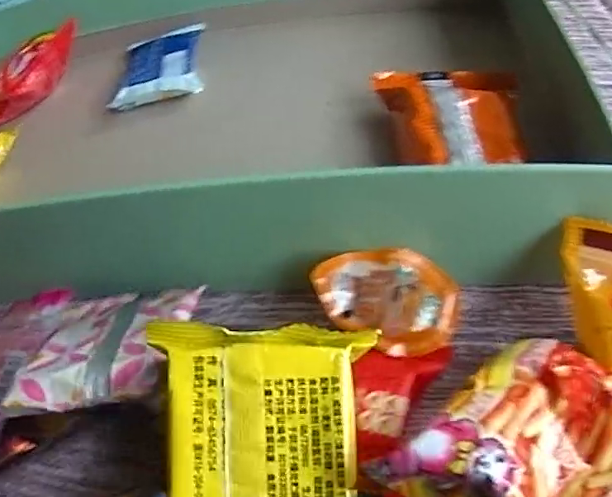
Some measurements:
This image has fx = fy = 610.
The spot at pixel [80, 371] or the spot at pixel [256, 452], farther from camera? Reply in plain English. Ranking the spot at pixel [80, 371] and the spot at pixel [256, 452] by depth, the farther comes out as the spot at pixel [80, 371].
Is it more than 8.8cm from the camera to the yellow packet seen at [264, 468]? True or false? True
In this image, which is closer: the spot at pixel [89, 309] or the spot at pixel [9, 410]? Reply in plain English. Comparing the spot at pixel [89, 309] and the spot at pixel [9, 410], the smaller distance from the camera belongs to the spot at pixel [9, 410].
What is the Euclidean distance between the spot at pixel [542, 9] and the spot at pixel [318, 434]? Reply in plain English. The segment joining the spot at pixel [542, 9] and the spot at pixel [318, 434] has a length of 24.0cm.
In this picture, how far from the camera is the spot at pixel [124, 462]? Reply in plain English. The distance between the lens and the spot at pixel [124, 462] is 19.5cm.
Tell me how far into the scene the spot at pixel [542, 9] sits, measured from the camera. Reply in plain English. The distance from the camera to the spot at pixel [542, 9] is 27.1cm.
